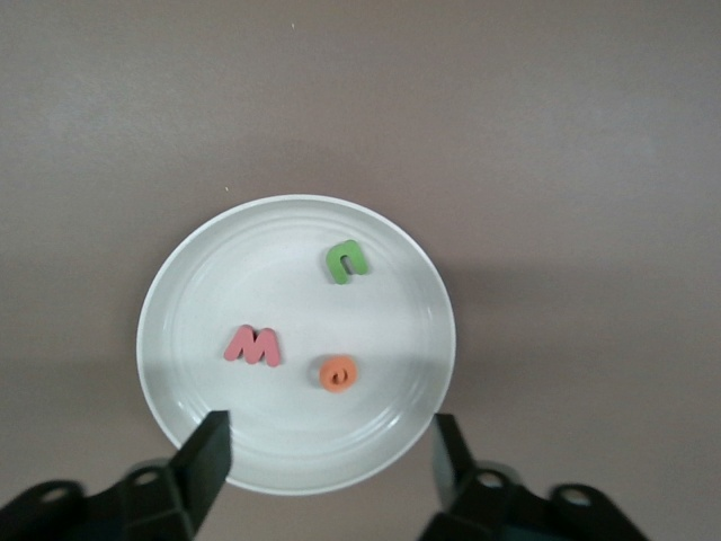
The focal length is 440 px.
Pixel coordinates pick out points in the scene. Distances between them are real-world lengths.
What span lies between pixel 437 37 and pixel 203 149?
0.165 meters

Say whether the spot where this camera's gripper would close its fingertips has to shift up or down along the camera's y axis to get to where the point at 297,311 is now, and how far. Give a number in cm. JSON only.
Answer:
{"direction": "up", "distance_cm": 3.4}

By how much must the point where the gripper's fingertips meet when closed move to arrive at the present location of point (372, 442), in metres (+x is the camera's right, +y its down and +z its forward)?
(0.017, 0.060, 0.142)

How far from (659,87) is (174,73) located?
326mm

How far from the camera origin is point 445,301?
0.282m

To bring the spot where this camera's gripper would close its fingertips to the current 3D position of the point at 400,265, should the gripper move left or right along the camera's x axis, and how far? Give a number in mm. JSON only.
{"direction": "right", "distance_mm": 35}

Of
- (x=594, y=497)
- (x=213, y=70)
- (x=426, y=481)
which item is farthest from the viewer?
(x=426, y=481)

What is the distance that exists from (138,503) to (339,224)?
19.7 centimetres

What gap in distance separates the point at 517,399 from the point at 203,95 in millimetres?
304

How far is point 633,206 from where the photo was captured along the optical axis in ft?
1.039

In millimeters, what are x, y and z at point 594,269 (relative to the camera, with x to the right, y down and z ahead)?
(171, -2, 321)

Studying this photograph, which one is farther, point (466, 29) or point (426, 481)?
point (426, 481)

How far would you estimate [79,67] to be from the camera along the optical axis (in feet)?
0.829

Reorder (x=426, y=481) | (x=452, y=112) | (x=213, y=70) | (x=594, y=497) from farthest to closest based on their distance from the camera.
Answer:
(x=426, y=481)
(x=452, y=112)
(x=213, y=70)
(x=594, y=497)

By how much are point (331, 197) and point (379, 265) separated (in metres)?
0.056

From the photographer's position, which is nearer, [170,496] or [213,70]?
[170,496]

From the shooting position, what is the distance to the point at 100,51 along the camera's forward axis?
253 mm

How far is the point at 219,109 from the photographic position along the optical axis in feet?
0.876

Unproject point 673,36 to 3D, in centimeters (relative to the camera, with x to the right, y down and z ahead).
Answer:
(21.4, -16.3, 29.9)

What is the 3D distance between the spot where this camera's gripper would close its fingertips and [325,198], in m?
0.143

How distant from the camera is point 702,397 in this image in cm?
35.3

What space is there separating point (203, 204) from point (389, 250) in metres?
0.122

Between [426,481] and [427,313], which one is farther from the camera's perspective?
[426,481]

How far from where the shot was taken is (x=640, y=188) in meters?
0.315

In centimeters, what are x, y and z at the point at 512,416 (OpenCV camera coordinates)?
(11.4, 11.0, 33.2)

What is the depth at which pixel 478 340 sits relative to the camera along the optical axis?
0.317m

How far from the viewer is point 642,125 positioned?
0.307 metres
